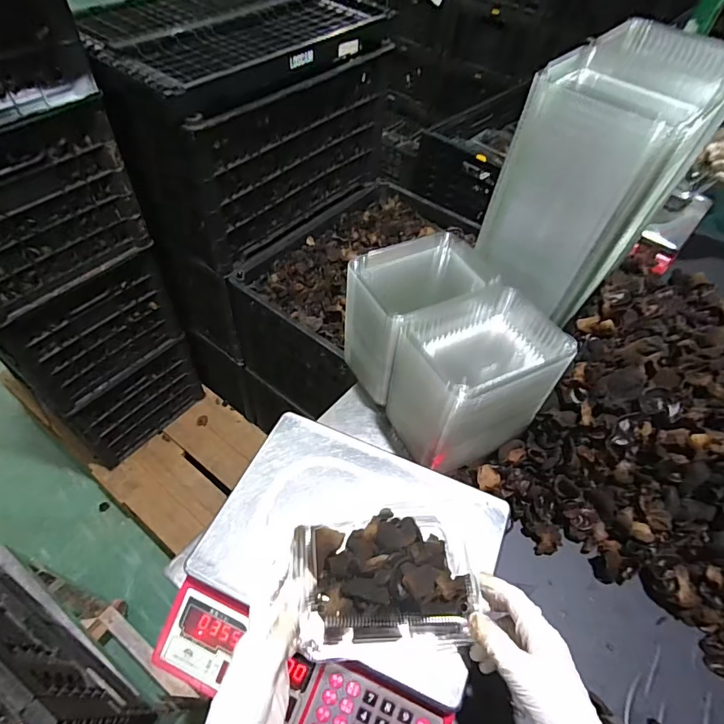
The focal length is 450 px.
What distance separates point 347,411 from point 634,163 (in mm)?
463

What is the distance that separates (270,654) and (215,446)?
3.608ft

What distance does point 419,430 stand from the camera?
22.98 inches

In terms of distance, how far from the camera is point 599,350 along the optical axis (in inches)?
26.11

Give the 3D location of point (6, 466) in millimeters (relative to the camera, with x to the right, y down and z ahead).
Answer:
(-1154, 346, 1358)

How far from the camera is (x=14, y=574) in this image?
67.2cm

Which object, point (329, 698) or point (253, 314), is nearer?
point (329, 698)

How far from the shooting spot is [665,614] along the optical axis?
534mm

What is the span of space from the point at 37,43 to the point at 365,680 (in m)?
0.932

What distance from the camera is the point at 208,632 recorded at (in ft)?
1.413

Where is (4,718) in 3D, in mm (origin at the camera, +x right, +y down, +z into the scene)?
(-354, 353, 386)

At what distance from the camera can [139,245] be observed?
38.08 inches

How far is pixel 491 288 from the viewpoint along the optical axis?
0.616m

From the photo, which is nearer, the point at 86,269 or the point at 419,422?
the point at 419,422

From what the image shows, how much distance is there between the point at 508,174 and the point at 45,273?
0.819 metres

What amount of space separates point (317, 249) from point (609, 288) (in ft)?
1.992

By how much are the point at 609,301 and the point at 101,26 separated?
98.5 centimetres

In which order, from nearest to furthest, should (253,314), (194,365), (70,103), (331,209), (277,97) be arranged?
(70,103) → (277,97) → (253,314) → (331,209) → (194,365)

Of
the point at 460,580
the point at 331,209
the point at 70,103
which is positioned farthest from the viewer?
the point at 331,209

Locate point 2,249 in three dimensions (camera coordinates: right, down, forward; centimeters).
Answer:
(-61.4, -18.5, 75.4)

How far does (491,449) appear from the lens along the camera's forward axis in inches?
24.82

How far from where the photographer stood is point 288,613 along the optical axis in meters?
0.324
